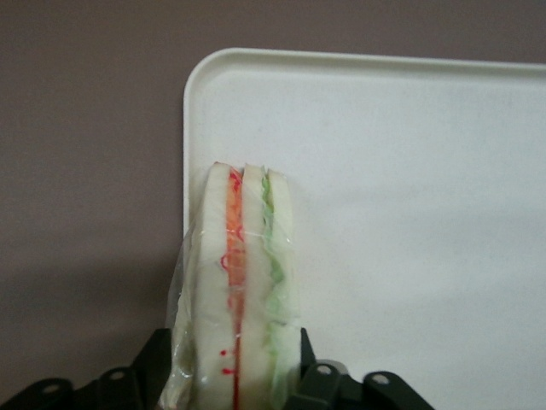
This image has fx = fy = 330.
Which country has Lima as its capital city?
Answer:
Peru
In this image, is the spot at pixel (x=333, y=207) over 0.1 m away from the camera?
Answer:
yep
From the spot seen at (x=243, y=283), how far is the spot at pixel (x=423, y=272)?
Answer:
0.150 m
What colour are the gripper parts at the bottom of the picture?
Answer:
Black
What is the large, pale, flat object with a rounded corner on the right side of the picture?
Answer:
A tray
please estimate depth for the spot at pixel (x=389, y=311)
Answer:
0.229 m
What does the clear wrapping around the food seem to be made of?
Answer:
Thin plastic
Is the spot seen at (x=243, y=283) at less than 0.06 m from the camera?
Answer:
nope
